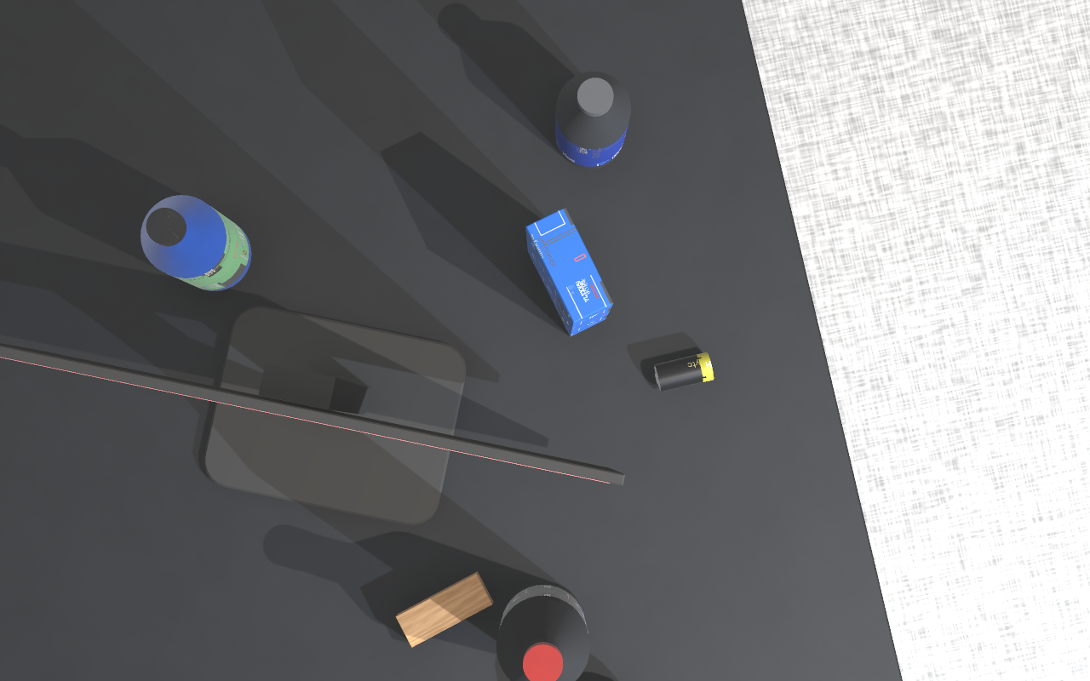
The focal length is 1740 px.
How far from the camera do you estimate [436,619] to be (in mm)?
1568

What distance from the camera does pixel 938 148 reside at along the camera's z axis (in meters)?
2.26

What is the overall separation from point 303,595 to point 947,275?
1041mm

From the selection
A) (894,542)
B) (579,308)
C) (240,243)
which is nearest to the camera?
(579,308)

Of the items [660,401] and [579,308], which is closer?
[579,308]

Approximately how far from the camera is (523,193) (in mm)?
1619

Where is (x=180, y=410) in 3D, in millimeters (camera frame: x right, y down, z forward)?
(-336, 65, 1608)

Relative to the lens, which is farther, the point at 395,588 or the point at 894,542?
the point at 894,542

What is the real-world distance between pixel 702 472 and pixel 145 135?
60.5 centimetres

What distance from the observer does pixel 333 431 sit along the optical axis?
159.6 cm

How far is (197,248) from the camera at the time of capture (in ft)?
4.74

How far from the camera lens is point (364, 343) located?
1.60 metres

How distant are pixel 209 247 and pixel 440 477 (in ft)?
1.01

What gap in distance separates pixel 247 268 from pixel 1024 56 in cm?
115.7

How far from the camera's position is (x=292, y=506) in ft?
5.26

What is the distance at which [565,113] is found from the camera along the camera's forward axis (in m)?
1.48

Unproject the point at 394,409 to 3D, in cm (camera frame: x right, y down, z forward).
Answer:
(-13.8, 6.3, 159.8)

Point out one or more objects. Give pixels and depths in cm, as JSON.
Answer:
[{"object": "block", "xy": [444, 609], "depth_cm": 156.9}]
